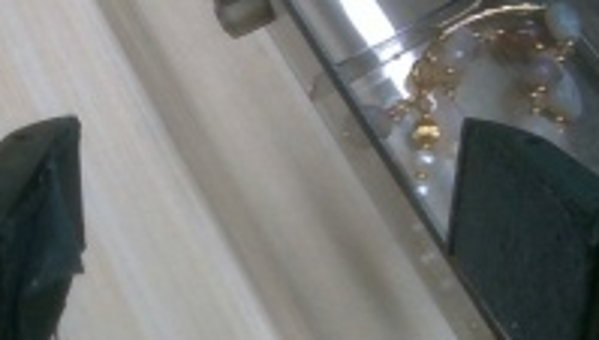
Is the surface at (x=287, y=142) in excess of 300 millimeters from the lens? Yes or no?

No.

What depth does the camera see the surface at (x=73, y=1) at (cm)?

22.7 centimeters.

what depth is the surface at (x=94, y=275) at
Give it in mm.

Looks like 205 millimeters.

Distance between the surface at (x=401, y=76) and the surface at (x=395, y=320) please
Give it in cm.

Close to 8.8 centimeters.

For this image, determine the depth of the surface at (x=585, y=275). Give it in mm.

About 77 millimeters.

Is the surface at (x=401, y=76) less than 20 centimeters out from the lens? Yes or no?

Yes.

